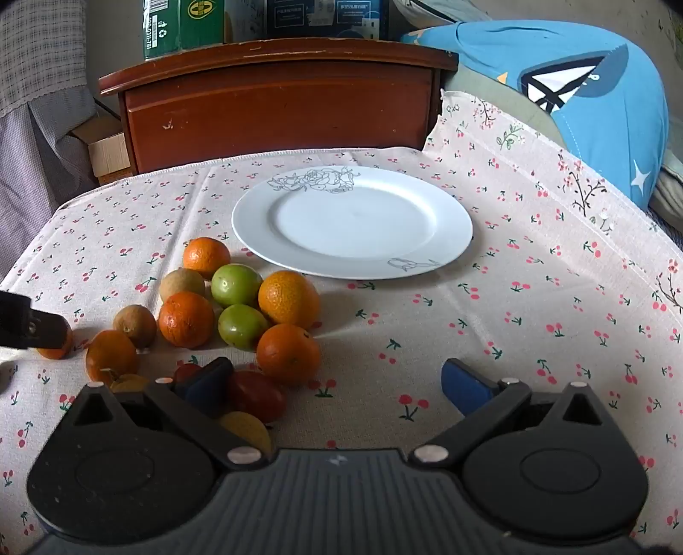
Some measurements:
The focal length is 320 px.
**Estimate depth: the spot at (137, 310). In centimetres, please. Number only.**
15.4

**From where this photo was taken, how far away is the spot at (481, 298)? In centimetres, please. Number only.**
19.6

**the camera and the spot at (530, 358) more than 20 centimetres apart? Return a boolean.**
false

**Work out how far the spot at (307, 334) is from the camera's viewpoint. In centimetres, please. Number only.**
14.4

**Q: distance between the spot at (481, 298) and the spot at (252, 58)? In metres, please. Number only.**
0.362

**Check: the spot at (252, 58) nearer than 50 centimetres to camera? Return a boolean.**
true

